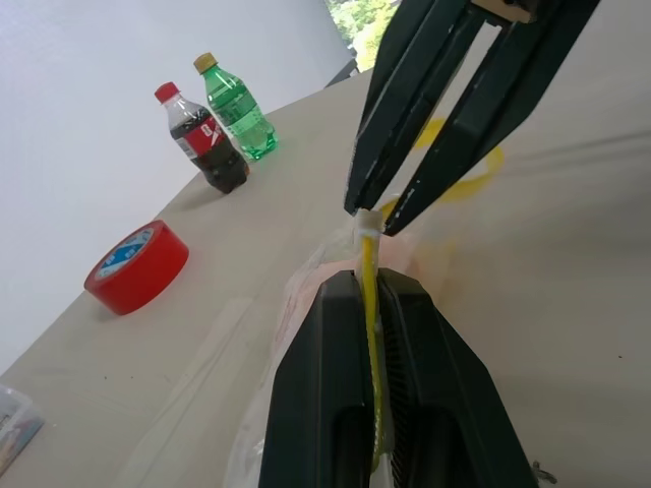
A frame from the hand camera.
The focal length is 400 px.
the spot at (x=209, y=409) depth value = 25 cm
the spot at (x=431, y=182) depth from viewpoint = 10 cm
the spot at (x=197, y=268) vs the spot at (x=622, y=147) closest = The spot at (x=622, y=147)
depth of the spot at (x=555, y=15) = 9 cm
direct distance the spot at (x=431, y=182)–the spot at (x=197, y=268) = 38 cm
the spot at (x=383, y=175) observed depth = 10 cm
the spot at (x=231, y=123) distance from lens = 56 cm
